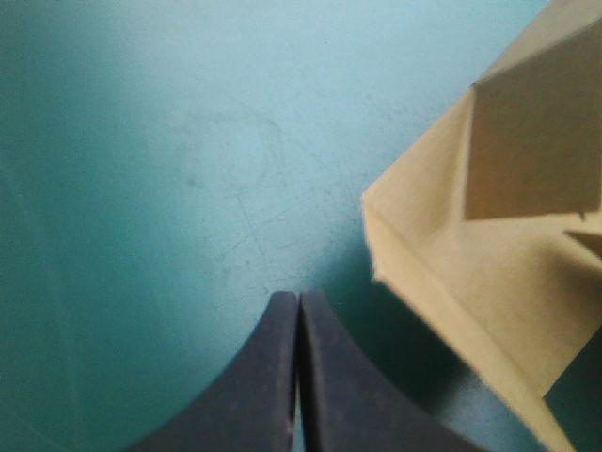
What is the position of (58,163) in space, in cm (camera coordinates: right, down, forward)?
(-18.5, -3.1, 36.4)

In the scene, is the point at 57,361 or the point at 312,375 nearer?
the point at 312,375

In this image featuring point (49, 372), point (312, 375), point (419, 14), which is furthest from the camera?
point (419, 14)

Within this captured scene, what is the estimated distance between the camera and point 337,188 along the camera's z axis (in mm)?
381

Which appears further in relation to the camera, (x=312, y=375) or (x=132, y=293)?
(x=132, y=293)

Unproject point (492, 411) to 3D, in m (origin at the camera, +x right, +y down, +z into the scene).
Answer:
(0.143, 0.154, 0.345)

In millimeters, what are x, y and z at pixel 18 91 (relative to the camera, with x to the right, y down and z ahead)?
(-223, -89, 376)

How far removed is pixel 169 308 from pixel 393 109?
0.25 metres

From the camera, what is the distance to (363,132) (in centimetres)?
39.5

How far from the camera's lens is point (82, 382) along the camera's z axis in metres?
0.32

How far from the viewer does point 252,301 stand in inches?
13.78

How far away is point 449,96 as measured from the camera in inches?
16.33

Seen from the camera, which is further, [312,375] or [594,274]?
[594,274]

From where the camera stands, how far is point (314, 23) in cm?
42.2

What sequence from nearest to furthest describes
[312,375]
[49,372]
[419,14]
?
[312,375], [49,372], [419,14]

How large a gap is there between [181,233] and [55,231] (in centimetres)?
9.0

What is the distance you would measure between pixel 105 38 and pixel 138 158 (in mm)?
113

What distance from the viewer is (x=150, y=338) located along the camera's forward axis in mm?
332

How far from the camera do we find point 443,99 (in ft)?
1.36

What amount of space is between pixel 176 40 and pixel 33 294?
0.757 ft

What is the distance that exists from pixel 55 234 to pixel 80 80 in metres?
0.13

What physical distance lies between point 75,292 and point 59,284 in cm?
1.3

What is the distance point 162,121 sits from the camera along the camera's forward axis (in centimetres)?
38.3
